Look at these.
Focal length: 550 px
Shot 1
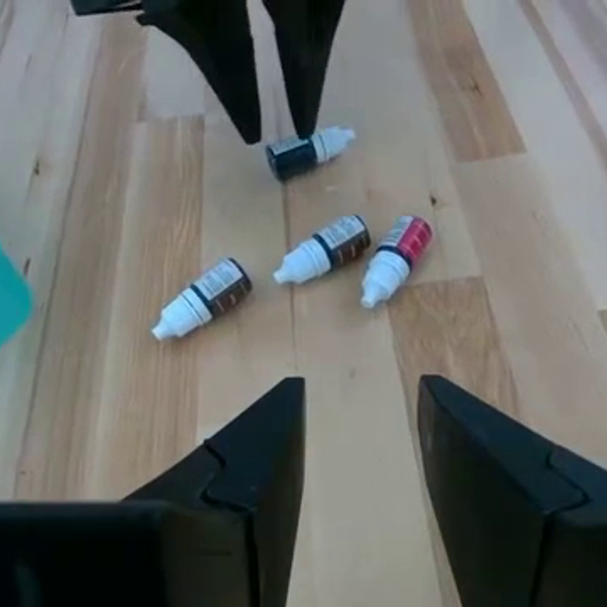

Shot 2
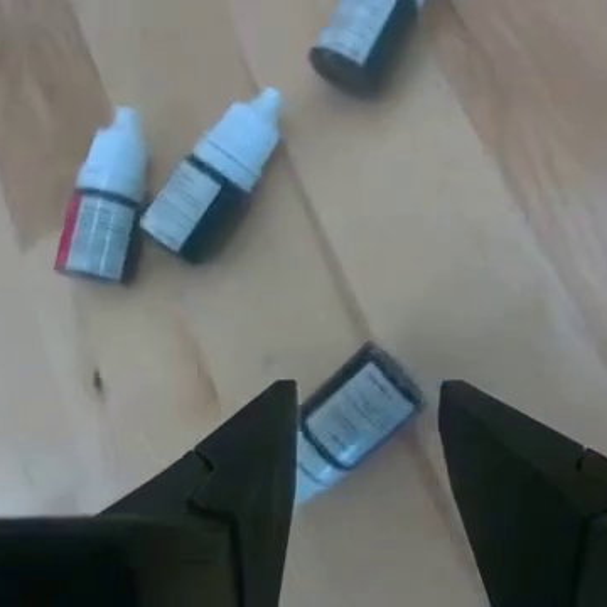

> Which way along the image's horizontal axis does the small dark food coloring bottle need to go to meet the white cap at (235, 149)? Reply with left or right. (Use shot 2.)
left
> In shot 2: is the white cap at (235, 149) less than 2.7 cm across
yes
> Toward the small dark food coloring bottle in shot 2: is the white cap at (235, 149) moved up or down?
down
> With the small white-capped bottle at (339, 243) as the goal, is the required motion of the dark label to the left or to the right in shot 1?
right
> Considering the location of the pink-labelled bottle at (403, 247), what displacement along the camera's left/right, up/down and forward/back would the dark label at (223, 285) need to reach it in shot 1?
8.1 cm to the right, 1.7 cm up, 0.0 cm forward
